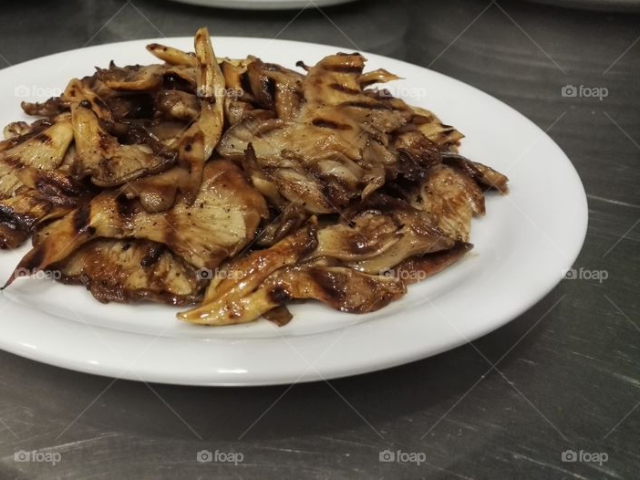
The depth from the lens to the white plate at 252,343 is 419 mm.
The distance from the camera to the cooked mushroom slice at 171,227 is 463 mm.
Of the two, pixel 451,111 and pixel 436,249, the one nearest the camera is pixel 436,249.
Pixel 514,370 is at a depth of 459 mm.
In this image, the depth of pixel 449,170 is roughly 513 mm.
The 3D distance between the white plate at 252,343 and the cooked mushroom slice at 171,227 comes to 67 mm.
